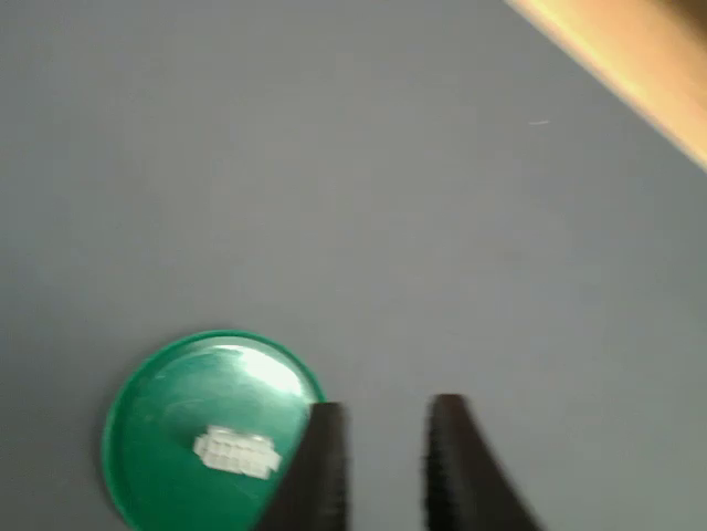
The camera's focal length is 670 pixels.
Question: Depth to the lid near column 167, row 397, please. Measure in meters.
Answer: 0.255 meters, roughly.

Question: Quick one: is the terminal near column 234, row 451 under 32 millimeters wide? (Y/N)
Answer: Y.

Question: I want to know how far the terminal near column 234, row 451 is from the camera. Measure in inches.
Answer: It's 9.5 inches away.

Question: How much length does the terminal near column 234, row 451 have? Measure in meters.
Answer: I'd put the terminal near column 234, row 451 at 0.033 meters.

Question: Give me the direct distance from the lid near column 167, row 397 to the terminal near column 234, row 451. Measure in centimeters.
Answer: I get 3.5 centimeters.

